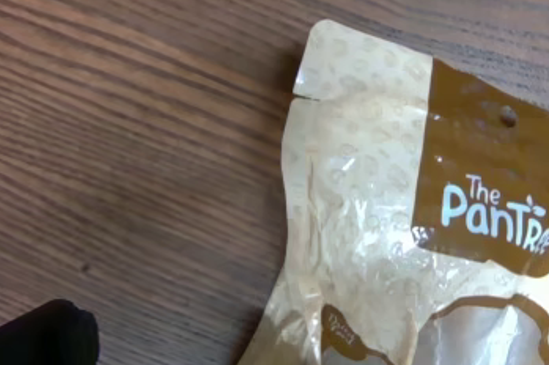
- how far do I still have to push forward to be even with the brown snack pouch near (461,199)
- 6.5 cm
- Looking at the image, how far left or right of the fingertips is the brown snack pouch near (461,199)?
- 4.1 cm right
